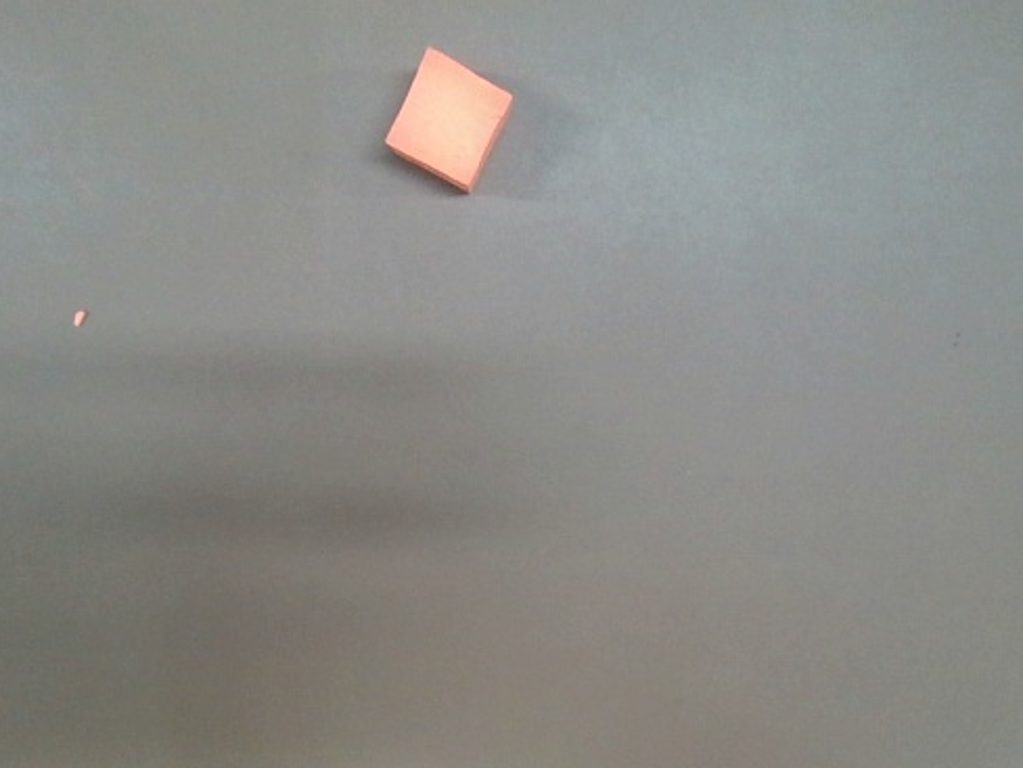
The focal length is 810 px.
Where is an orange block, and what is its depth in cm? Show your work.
Position in the image: (446, 126)
Edges: (426, 168), (472, 71)
Size in the image = √((472 - 426)² + (168 - 71)²) = 107 px
Real size ≈ 6.5 cm
Distance = focal length × real size / size in the image = 810 × 6.5 / 107 = 49.2 cm
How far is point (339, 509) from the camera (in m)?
0.653
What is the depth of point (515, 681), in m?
0.696
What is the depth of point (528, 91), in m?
0.559
